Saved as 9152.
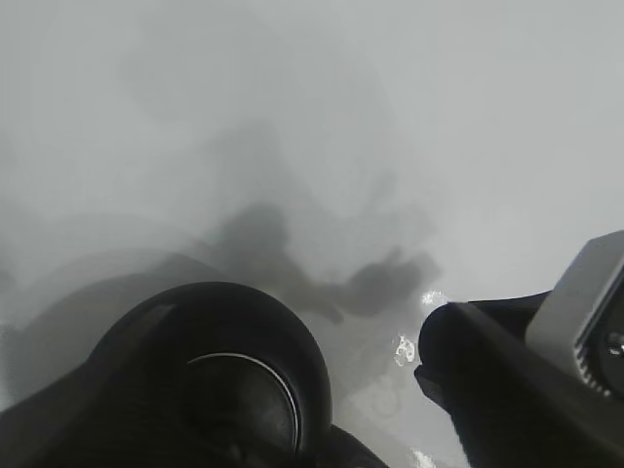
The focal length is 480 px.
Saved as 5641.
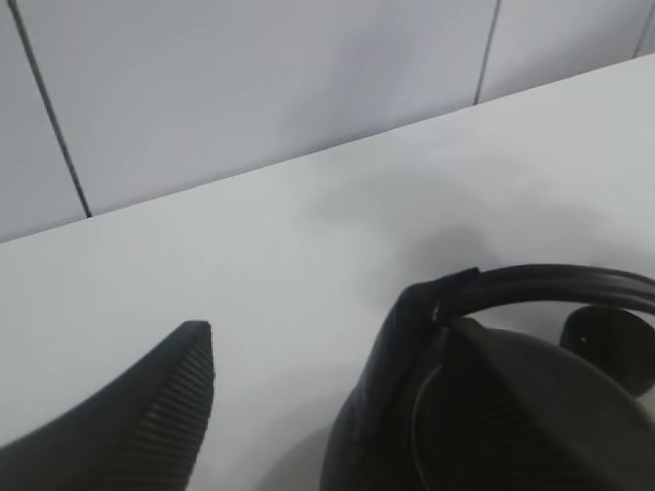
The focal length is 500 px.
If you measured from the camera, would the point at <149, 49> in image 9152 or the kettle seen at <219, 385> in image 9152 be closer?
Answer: the kettle seen at <219, 385> in image 9152
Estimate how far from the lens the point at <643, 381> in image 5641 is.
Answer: 0.269 metres
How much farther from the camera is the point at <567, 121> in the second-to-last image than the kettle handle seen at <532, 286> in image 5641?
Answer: 0.311 metres
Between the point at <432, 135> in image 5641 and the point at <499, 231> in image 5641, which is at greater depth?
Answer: the point at <432, 135> in image 5641
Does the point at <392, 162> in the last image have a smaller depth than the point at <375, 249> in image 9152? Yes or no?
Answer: no
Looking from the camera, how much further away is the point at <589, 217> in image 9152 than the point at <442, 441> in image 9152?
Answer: 0.062 metres
